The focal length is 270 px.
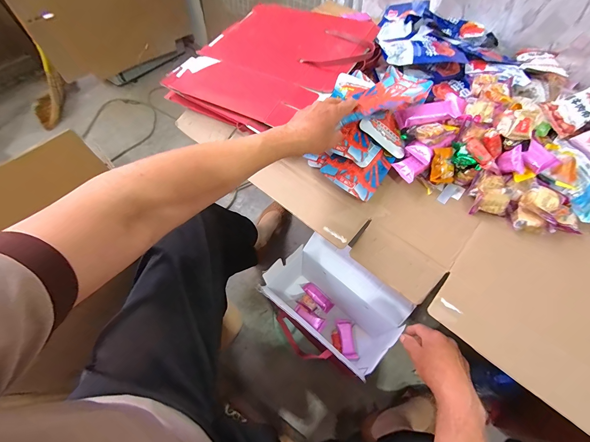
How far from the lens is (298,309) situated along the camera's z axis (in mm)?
742

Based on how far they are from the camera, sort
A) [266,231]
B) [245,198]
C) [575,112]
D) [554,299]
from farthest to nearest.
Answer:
1. [245,198]
2. [266,231]
3. [575,112]
4. [554,299]

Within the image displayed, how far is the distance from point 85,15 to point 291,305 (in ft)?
4.717

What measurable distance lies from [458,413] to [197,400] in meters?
0.342

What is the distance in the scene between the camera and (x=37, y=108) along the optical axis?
1.229 meters

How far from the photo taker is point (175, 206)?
0.289m

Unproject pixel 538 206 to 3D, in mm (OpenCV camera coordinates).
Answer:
(371, -22, 419)

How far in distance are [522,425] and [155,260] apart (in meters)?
0.882

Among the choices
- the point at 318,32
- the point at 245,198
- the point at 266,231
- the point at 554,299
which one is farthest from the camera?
the point at 245,198

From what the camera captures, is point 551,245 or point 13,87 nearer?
point 551,245

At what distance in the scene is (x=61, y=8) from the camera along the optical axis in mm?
1070

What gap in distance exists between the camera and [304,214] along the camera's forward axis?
49.3 cm

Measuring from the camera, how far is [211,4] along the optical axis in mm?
1208

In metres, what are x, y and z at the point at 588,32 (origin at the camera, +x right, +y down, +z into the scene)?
(0.567, -0.364, 0.531)

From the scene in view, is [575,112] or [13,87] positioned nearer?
[575,112]

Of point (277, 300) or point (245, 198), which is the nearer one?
point (277, 300)

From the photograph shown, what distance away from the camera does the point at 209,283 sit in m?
0.459

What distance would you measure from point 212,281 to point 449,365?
36.5 cm

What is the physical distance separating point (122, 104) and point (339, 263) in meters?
1.222

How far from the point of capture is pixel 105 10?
3.898 ft

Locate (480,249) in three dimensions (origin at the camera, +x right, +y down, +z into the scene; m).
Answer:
(0.294, 0.044, 0.436)

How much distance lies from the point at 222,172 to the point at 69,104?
1374 mm

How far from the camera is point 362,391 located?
729 millimetres
